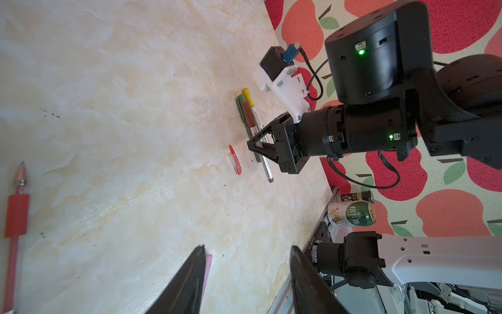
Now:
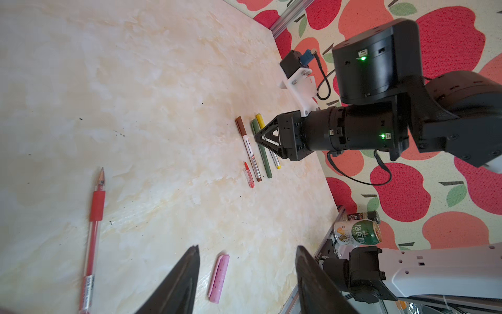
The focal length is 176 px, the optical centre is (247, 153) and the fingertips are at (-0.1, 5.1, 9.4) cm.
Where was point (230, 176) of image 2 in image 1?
[212, 162]
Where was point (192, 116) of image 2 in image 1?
[160, 91]
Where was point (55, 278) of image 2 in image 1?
out of view
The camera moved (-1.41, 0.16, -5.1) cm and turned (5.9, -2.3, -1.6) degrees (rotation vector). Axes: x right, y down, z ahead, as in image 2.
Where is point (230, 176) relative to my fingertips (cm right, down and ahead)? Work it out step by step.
In image 1: (212, 162)
Lens distortion: small
With the camera's turn undone = (212, 162) rotated by (-5.9, 2.3, 1.6) degrees = (218, 179)
Parallax in x = 218 - 230 = -12 px
Pixels from centre = 218 - 247 = -29 px
Depth = (focal length * move right - pixels from centre * move ahead) / parallax = (176 * (-1.41) - (-29) * (-5.1)) / (-12) = (-248.16 - 147.9) / (-12) = -396.06 / (-12) = 33.0 cm
Right of the camera: about -3.2 cm
Down from the camera: about 4.0 cm
From the fingertips = (right, down, depth) - fingertips = (-3.2, 4.0, 33.0) - (-0.1, 5.1, 9.4) = (-3.1, -1.1, 23.6) cm
Is that point where the fingertips would close? no
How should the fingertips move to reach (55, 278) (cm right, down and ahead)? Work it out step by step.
In image 1: out of view, so can't triangulate
Estimated depth: about 16.0 cm
Right of the camera: about -17.4 cm
Down from the camera: about 10.7 cm
From the fingertips = (right, down, depth) - fingertips = (-17.4, 10.7, 16.0) - (-0.1, 5.1, 9.4) = (-17.3, 5.6, 6.6) cm
Is that point where the fingertips would close? no
